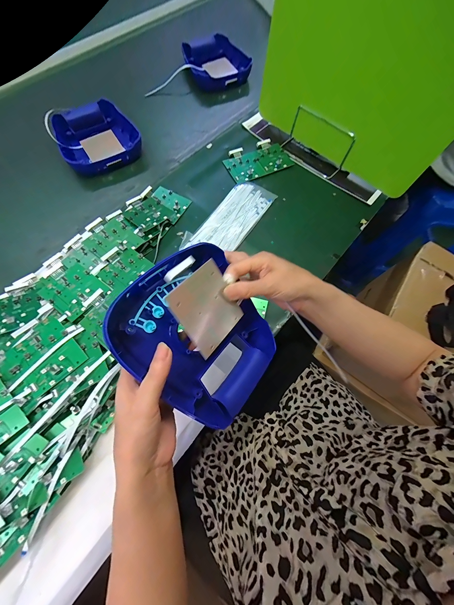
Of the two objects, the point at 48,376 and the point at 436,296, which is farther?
the point at 436,296

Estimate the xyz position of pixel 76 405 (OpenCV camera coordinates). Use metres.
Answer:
(-0.211, 0.144, 0.338)

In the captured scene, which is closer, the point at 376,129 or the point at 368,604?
the point at 368,604

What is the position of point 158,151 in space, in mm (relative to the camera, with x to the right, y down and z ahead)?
(-171, -376, 602)

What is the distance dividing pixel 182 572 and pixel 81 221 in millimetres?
572

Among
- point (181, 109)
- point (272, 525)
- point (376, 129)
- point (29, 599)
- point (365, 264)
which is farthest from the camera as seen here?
point (365, 264)

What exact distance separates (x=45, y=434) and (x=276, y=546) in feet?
0.994

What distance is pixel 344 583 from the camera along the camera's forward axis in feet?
0.605

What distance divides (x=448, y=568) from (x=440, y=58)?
40.0 cm

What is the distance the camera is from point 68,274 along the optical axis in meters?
0.400

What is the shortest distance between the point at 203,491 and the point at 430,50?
2.077 ft

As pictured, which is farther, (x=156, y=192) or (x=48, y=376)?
(x=156, y=192)

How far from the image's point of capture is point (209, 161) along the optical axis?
573mm

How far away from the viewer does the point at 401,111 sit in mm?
340

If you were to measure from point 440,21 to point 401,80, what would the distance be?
0.352ft

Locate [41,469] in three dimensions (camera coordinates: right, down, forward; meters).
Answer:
(-0.233, 0.211, 0.304)

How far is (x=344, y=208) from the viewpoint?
1.783 ft

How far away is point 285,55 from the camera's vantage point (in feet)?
1.676

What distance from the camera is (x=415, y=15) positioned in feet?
0.782

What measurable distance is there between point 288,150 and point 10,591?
90.4 centimetres

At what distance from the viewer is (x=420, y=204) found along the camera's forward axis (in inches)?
37.37

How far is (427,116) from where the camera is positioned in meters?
0.308

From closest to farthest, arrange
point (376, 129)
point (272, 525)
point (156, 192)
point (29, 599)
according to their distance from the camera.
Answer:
point (272, 525) < point (29, 599) < point (376, 129) < point (156, 192)
